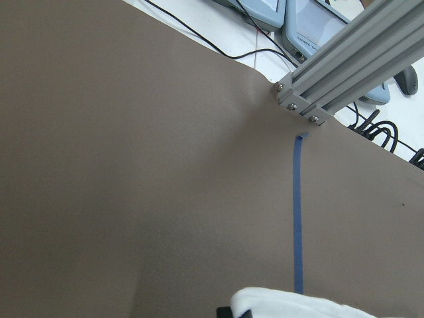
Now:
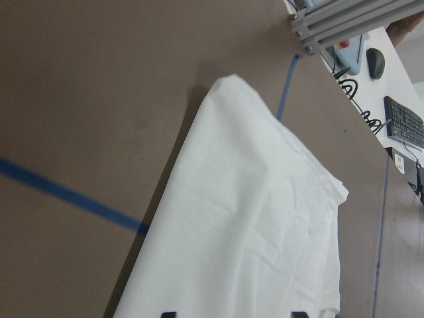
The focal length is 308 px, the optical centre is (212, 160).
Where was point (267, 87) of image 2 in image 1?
[265, 206]
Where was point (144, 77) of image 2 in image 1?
out of view
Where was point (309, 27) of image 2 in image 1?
[303, 95]
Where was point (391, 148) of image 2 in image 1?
out of view
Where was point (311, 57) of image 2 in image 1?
[319, 128]
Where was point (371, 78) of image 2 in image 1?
[406, 95]
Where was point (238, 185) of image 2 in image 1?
out of view
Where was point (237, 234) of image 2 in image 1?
out of view
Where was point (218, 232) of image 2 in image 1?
out of view
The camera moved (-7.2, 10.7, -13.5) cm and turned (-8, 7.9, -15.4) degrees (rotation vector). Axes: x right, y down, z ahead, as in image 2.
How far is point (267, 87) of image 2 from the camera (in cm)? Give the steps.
Match in image 1: (265, 206)
Lens distortion: small
Without the rotation = (265, 206) rotated by (8, -7.9, 15.4) degrees = (214, 169)
Disparity in y = 169 − 87 = 82 px
Pixels from centre = 169 − 160 = 9 px
Depth = (focal length × move down − pixels from centre × move ahead) / disparity = (308 × 10.7 − 9 × (-13.5)) / 82 = (3295.6 − (-121.5)) / 82 = 3417.1 / 82 = 41.7 cm
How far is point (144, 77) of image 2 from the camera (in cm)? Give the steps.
Match in image 1: out of view, so can't triangulate
Estimated depth ≈ 28.5 cm
